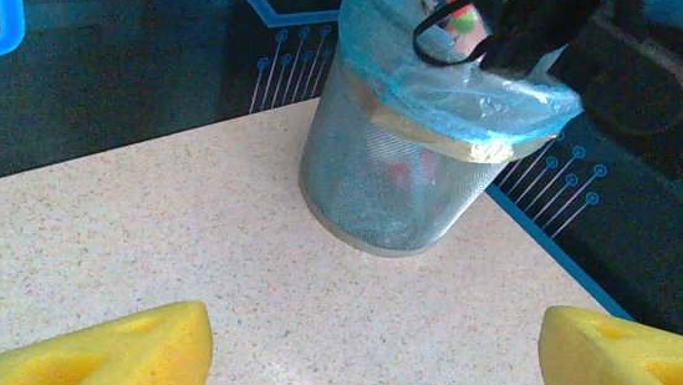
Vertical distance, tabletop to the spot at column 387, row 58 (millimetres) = 249
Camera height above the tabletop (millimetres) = 444
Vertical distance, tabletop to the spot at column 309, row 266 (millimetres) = 0
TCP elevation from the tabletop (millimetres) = 362
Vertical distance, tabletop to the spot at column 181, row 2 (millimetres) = 181
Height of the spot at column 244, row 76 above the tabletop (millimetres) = 69
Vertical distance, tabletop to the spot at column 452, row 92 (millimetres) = 254
